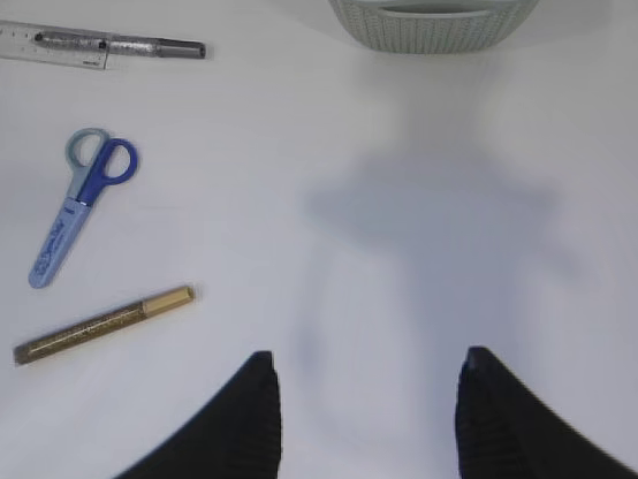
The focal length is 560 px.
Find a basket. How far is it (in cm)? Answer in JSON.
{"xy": [431, 21], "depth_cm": 35.2}
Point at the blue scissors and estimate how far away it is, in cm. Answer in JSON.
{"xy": [80, 204], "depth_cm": 41.4}
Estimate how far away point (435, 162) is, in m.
0.412
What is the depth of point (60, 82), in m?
0.436
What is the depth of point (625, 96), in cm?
41.1
